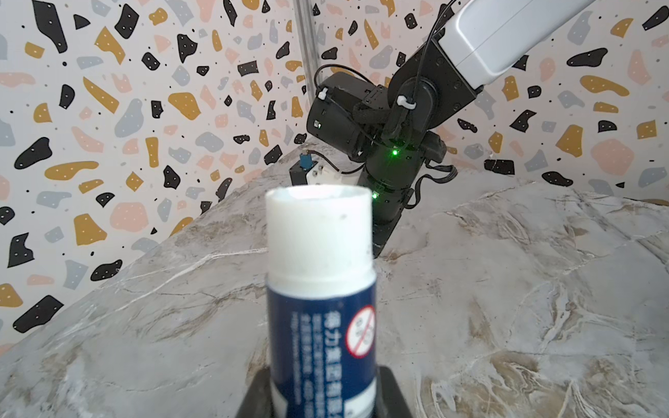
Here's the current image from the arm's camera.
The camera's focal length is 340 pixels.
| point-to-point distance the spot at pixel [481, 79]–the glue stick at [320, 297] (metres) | 0.256 |
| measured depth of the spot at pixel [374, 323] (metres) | 0.073 |
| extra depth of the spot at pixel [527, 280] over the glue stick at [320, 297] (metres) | 0.378 |
